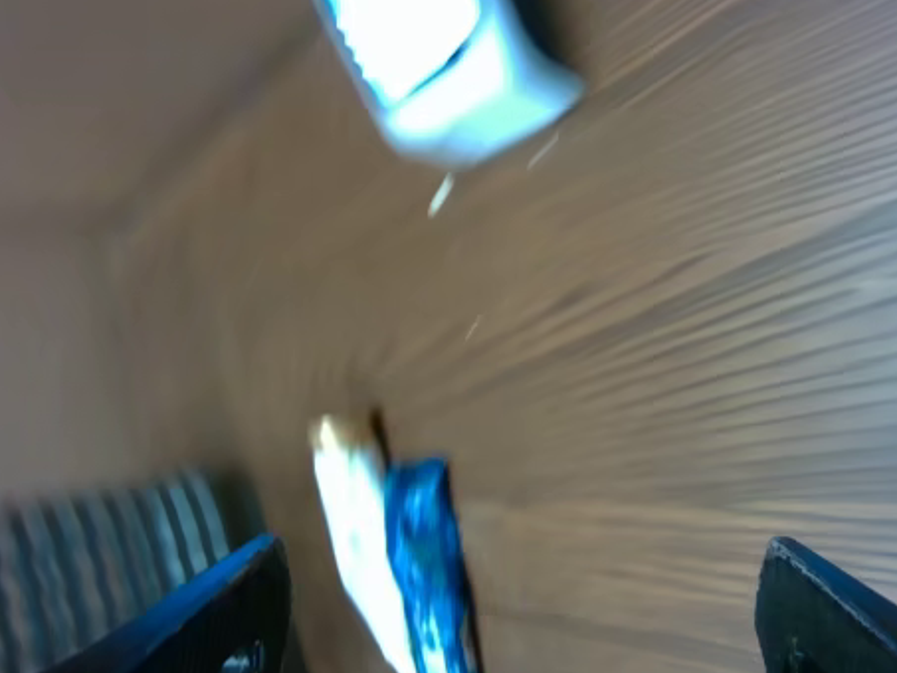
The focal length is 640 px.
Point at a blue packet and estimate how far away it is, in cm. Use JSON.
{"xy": [422, 535], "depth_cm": 44.9}
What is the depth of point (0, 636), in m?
0.492
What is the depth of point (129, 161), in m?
0.697
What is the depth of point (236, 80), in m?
0.560
